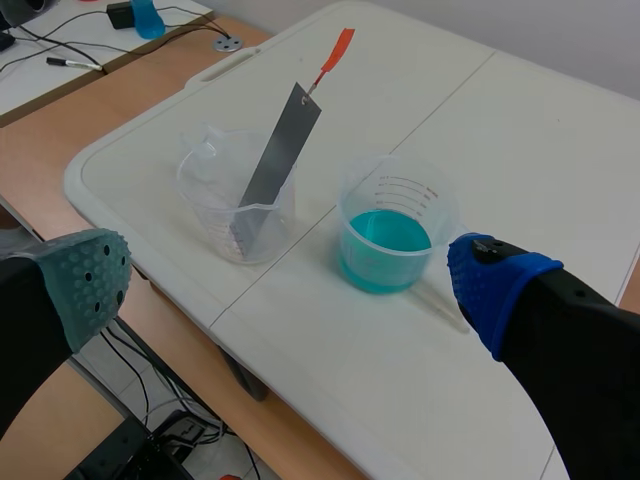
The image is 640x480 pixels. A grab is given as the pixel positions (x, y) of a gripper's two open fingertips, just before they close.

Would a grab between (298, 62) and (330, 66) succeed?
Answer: No

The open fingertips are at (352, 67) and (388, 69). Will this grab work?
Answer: No

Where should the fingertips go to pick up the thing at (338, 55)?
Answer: [[323, 60], [355, 66]]

